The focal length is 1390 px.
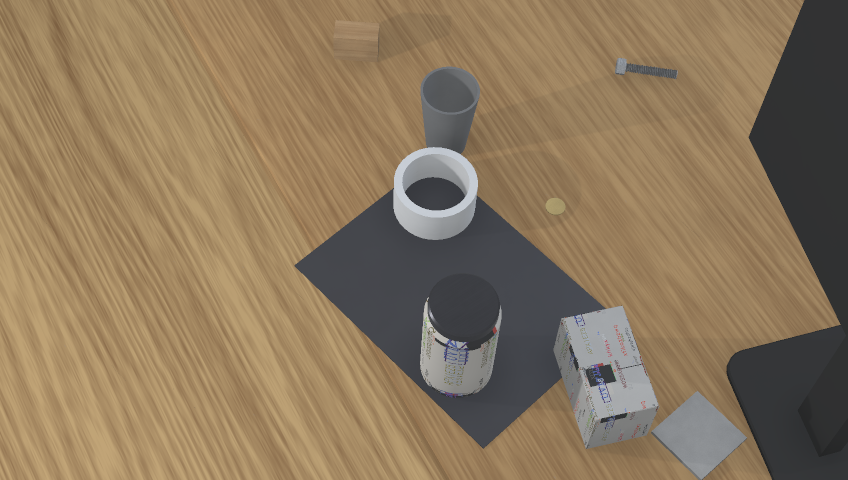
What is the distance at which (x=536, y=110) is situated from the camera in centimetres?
167.9

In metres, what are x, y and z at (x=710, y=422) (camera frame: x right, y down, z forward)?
(0.303, 0.193, 1.471)

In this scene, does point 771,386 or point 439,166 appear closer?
point 771,386

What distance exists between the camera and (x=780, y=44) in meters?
1.745

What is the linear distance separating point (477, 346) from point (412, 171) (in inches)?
11.56

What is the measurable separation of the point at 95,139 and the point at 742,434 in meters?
1.419

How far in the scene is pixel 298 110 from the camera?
5.470 feet

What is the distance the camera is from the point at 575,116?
1.677 m

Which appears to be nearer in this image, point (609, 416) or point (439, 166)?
point (609, 416)

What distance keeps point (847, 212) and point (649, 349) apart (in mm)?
289

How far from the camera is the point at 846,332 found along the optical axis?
138.4 centimetres

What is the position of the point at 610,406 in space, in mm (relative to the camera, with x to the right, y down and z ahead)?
(187, 167, 1398)

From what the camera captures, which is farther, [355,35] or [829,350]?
[355,35]

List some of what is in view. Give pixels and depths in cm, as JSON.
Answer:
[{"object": "box", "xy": [605, 377], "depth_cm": 141.4}]

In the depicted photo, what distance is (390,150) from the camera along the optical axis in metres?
1.642

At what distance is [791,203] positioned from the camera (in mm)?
1439

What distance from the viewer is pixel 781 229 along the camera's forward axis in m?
1.604

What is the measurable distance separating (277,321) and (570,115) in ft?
2.639
